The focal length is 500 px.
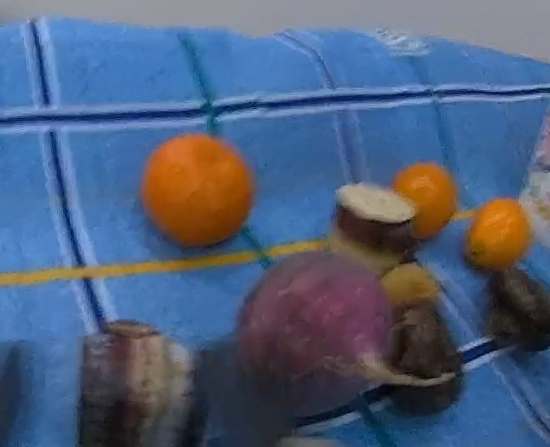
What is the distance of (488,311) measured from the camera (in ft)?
0.696

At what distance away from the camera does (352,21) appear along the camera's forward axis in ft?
3.706

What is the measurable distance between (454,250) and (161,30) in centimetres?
19.5

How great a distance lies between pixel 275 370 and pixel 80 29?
19.0 cm

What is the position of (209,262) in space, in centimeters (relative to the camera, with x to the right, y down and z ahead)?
(-2.8, 1.6, 20.8)

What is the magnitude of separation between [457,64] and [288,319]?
0.881ft

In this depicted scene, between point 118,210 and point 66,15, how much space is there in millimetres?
1277

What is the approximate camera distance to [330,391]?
5.60 inches

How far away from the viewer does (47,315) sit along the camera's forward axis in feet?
0.542

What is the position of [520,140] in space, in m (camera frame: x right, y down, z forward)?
(0.190, -0.059, 0.342)

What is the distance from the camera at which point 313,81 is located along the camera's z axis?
26.8 centimetres

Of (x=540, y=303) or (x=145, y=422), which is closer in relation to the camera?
(x=145, y=422)

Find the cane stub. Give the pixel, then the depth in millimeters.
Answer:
[132, 394], 103 millimeters

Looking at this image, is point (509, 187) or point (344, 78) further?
point (509, 187)

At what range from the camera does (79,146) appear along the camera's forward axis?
21.0 cm

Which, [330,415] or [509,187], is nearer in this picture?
[330,415]

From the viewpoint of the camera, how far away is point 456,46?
1.142 feet

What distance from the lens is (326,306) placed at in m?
0.142
